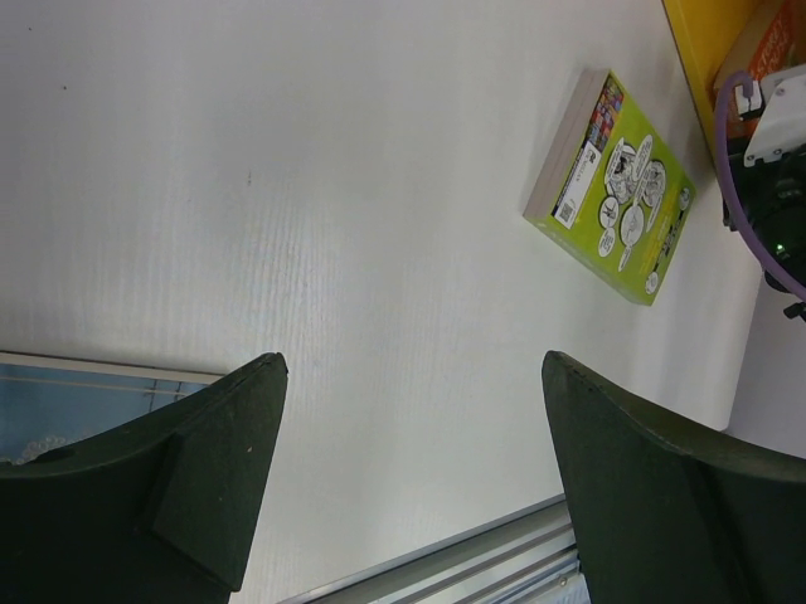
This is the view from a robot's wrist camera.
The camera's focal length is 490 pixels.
- The green book near <611, 198>, left or right of the fingertips, and how much? Give it in inches. Roughly is fine.
= 7 to the right
- Work out how far the green book near <611, 198> is from the camera's viewpoint. Give it in inches. Roughly is fine. Leave out the unit.
= 16
